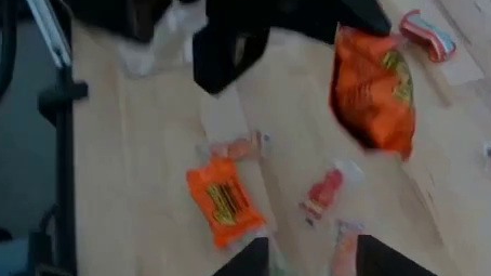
For the orange wrapper at (370, 101), the width is 0.035 m.
The orange wrapper at (370, 101) lies at roughly 0.148 m from the camera.
